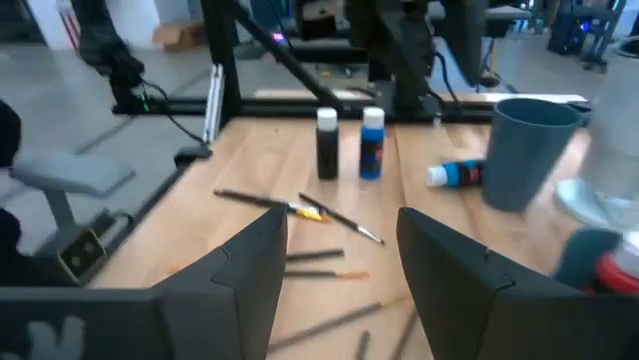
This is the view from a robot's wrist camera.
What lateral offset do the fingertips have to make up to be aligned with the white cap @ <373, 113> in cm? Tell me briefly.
6.3 centimetres to the right or so.

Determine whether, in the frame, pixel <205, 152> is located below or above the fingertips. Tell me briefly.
Pixel <205, 152> appears above the fingertips in the frame.

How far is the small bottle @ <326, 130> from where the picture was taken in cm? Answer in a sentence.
It's about 43.3 centimetres away.

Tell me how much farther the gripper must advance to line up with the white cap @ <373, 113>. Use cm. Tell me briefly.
33.0 centimetres or so.

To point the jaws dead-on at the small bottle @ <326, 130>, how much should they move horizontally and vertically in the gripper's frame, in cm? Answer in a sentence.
Move 0.2 centimetres to the right and 3.2 centimetres down.

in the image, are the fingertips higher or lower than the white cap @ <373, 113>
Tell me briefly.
The fingertips are lower in the image.

